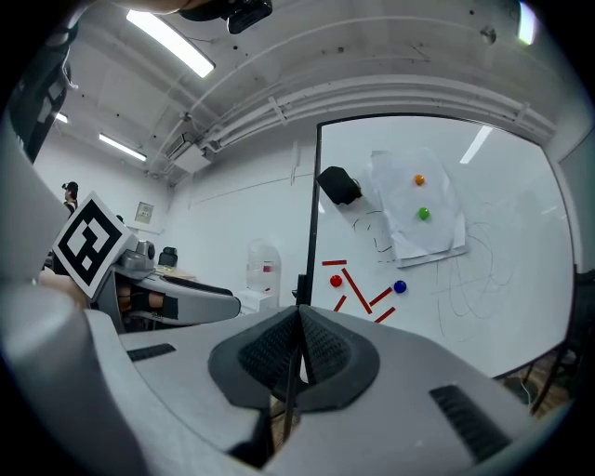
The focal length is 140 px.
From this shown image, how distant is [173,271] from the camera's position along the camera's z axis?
1.873 metres

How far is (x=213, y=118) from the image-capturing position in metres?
1.647

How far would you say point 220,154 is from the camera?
2.415 m

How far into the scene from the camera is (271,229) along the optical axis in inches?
60.45

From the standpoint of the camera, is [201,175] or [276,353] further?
[201,175]

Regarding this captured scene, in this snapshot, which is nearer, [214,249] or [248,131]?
[248,131]

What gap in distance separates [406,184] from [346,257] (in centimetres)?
26.1

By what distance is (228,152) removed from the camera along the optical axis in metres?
2.306

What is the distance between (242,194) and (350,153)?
1797 millimetres

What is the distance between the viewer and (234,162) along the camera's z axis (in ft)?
7.007

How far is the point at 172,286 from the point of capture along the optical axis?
9.4cm

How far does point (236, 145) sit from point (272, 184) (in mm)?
1484

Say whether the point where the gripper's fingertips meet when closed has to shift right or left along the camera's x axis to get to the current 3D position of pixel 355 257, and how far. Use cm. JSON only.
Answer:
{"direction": "right", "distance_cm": 14.7}

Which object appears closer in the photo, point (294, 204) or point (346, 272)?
point (346, 272)

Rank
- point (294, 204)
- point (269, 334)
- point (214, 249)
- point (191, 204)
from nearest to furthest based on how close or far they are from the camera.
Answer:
point (269, 334) < point (294, 204) < point (214, 249) < point (191, 204)

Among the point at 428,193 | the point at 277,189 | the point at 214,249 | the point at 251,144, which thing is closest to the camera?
the point at 428,193

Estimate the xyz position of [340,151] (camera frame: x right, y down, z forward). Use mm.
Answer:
(136, -285, 413)

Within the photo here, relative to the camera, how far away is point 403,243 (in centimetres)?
28.8

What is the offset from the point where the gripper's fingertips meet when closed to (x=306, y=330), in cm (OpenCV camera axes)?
(1.2, 1.4, -1.7)

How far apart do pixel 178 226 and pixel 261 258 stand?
2.727 metres

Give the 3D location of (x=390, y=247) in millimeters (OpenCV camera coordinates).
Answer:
(221, 26, 305)

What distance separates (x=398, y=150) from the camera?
33.5 cm

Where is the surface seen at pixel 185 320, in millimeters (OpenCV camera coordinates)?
(-103, 76, 95)

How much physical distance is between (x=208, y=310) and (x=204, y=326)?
63 mm

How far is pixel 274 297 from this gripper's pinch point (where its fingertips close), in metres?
1.325

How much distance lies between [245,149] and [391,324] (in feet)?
9.029

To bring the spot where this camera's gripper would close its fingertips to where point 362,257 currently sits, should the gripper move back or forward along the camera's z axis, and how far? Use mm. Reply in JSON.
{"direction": "forward", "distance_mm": 223}
